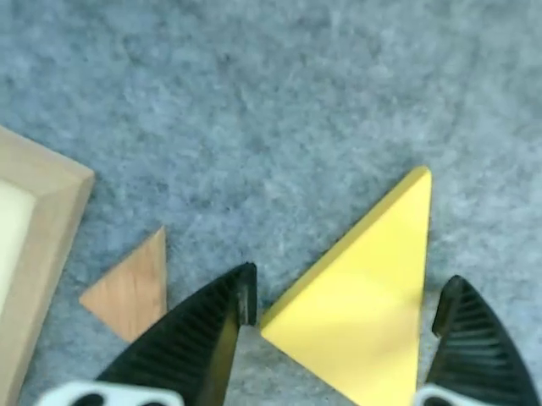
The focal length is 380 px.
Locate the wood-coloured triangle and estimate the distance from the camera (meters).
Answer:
(131,288), 0.112 meters

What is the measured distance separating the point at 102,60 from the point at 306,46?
52 mm

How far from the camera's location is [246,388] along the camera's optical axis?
0.446 feet

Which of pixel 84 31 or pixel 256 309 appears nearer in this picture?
pixel 84 31

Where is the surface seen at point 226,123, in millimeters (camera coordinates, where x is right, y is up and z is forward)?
(-15, 21, 103)

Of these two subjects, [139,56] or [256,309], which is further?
[256,309]

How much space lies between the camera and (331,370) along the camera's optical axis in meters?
0.121

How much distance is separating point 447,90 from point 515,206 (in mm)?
40

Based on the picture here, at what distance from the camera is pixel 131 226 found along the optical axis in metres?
0.115

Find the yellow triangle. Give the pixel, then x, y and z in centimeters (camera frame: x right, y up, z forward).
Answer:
[364,288], at (2.4, -2.5, 11.2)

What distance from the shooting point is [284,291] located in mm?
121

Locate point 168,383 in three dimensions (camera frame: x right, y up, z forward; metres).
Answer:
(-0.023, -0.037, 0.078)

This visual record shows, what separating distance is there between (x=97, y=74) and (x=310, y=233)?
0.072 metres

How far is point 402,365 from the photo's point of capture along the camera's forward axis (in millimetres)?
121

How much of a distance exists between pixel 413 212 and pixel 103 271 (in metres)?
0.095

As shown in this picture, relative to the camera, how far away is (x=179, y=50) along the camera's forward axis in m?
0.097

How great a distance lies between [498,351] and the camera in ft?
0.274

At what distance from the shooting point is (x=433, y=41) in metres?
0.095
